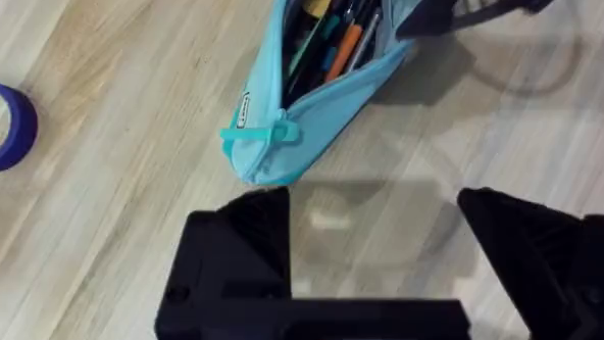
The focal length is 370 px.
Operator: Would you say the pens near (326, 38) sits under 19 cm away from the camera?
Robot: Nope.
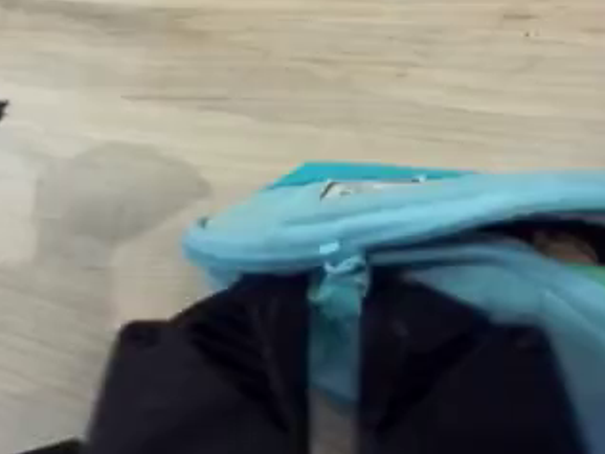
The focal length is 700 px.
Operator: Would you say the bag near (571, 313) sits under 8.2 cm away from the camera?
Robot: Nope.
